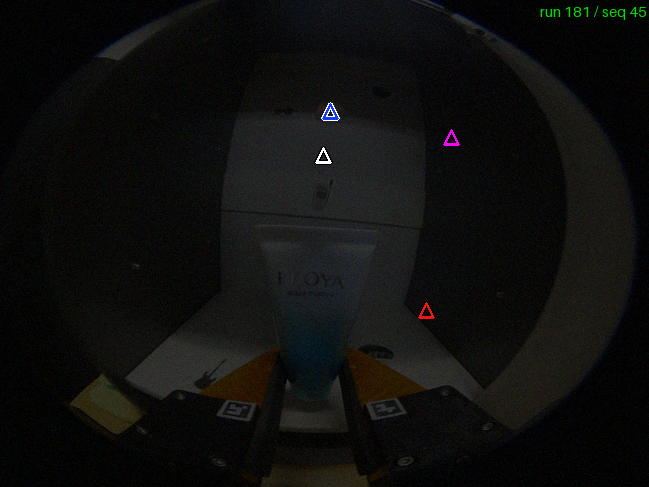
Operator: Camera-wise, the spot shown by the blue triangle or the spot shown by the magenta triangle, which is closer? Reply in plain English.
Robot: Looking at the spot shown by the blue triangle and the spot shown by the magenta triangle, the camera sits closer to the spot shown by the magenta triangle.
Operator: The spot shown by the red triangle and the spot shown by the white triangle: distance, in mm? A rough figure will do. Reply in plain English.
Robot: Going straight from the spot shown by the red triangle to the spot shown by the white triangle covers 323mm.
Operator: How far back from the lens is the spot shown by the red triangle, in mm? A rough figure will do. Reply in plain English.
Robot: The depth of the spot shown by the red triangle is 300mm.
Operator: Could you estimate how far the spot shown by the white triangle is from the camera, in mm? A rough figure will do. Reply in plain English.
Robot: The spot shown by the white triangle has a depth from the camera of 339mm.
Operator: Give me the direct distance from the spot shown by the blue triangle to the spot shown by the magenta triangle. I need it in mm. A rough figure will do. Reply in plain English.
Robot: A straight line from the spot shown by the blue triangle to the spot shown by the magenta triangle would be 215mm long.
